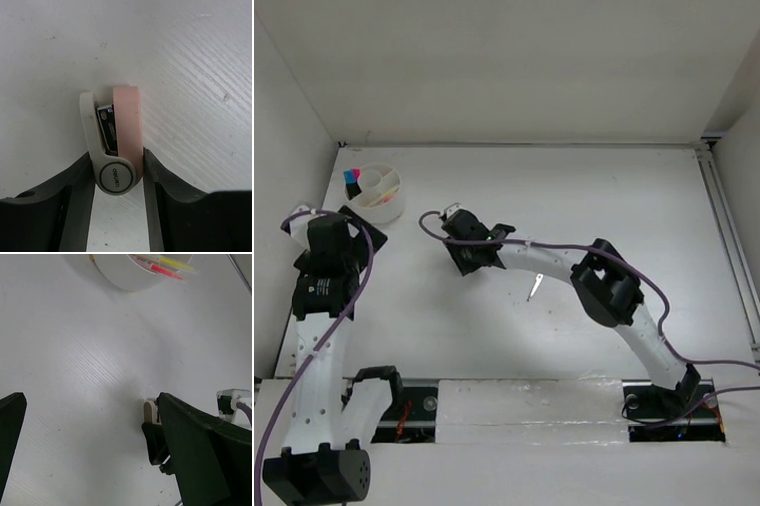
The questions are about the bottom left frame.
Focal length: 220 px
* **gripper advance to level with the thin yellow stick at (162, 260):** 9.1 in.
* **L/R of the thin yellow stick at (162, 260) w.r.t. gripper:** Right.
